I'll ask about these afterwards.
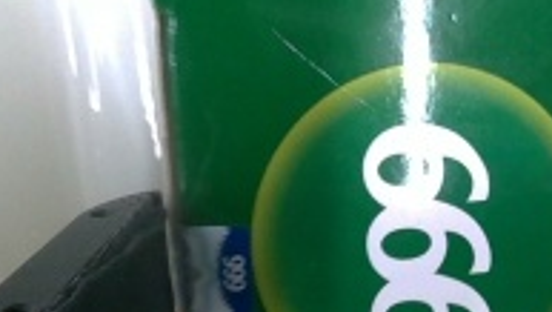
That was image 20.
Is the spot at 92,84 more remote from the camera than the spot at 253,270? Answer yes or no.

yes

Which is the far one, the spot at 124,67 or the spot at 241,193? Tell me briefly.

the spot at 124,67

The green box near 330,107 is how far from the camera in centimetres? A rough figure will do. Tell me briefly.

It's 9 centimetres away.

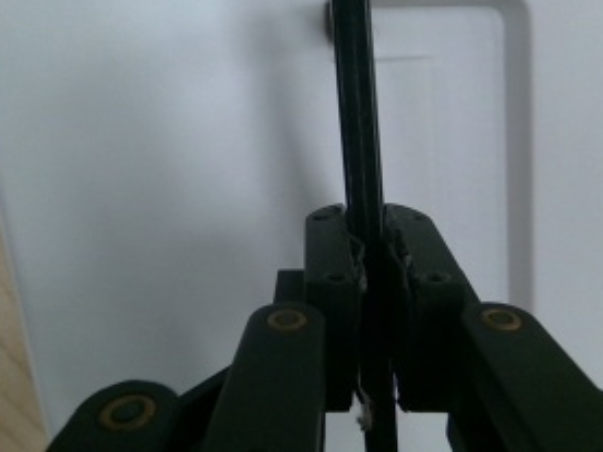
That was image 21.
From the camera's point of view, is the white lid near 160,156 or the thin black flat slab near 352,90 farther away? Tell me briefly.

The farther one is the white lid.

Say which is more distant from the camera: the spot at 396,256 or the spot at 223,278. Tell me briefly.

The spot at 223,278 is further away.

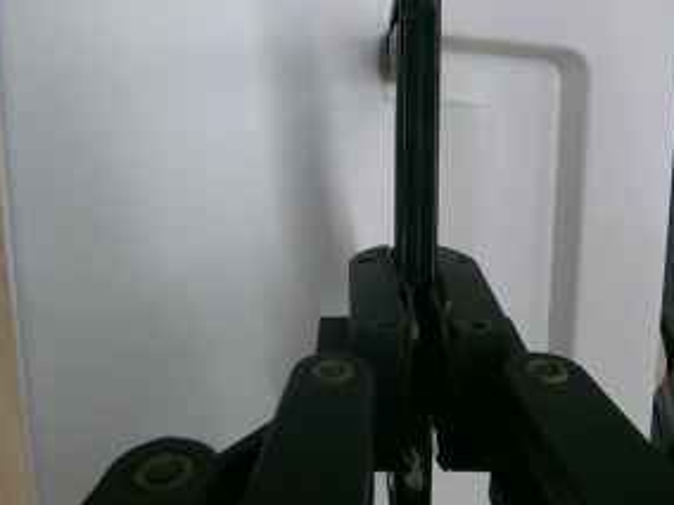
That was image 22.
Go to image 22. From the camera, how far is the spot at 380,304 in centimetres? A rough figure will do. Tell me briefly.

Close to 8 centimetres.

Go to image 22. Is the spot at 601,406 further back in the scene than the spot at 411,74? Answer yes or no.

no

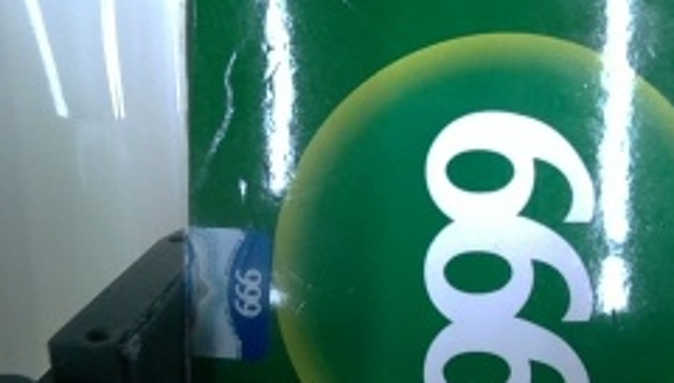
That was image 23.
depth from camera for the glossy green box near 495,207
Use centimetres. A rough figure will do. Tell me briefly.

It's 7 centimetres away.

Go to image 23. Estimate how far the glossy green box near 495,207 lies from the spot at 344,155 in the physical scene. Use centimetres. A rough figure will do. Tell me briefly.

Around 2 centimetres.

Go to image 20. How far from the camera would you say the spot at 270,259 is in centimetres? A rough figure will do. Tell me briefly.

It's 10 centimetres away.

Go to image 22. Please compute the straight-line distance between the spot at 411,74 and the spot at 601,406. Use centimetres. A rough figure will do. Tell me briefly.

It comes to 6 centimetres.

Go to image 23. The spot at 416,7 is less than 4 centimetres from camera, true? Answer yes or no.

no

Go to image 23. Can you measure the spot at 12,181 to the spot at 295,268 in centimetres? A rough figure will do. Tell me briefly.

roughly 16 centimetres

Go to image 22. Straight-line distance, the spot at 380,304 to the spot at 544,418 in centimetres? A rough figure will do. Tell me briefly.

Just about 3 centimetres.

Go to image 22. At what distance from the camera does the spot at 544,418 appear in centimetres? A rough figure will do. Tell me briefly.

About 6 centimetres from the camera.

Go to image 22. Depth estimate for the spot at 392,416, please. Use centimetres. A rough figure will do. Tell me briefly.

I'd estimate 8 centimetres.

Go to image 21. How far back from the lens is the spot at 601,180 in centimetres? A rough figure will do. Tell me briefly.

The depth is 17 centimetres.

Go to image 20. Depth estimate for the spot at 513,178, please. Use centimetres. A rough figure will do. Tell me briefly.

9 centimetres from the camera.

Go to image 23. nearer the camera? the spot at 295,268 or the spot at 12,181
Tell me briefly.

That's the spot at 295,268.

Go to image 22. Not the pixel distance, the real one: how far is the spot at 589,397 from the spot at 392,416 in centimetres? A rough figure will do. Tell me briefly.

Best guess: 3 centimetres.

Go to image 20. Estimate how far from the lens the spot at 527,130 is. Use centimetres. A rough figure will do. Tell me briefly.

That's 9 centimetres.

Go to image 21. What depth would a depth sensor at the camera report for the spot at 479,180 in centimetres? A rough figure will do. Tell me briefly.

Looks like 16 centimetres.

